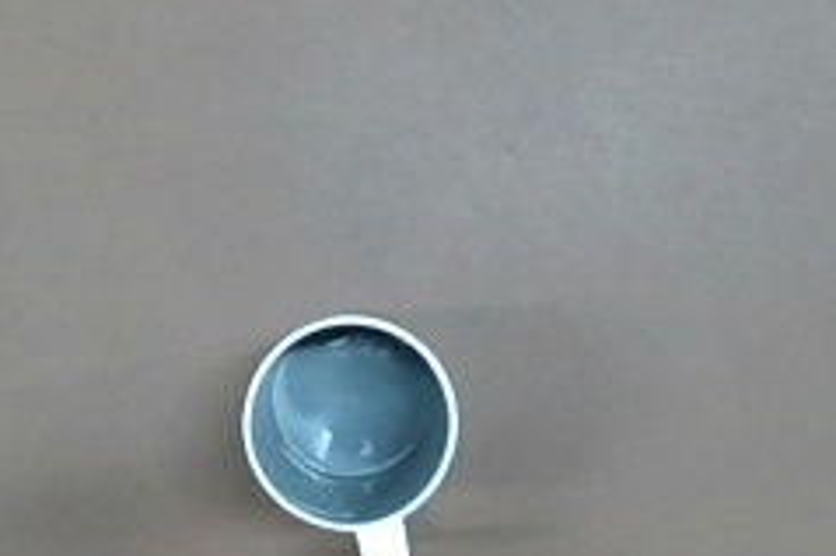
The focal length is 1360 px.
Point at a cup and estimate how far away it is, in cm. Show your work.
Position in the image: (348, 407)
Edges: (313, 522), (388, 323)
Apparent span = √((388 - 313)² + (522 - 323)²) = 213 px
Real span ≈ 9.6 cm
Depth = focal length · real span / apparent span = 1360 · 9.6 / 213 = 61.3 cm
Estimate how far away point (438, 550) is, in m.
0.624
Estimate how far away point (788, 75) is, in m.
0.586
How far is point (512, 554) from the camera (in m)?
0.624
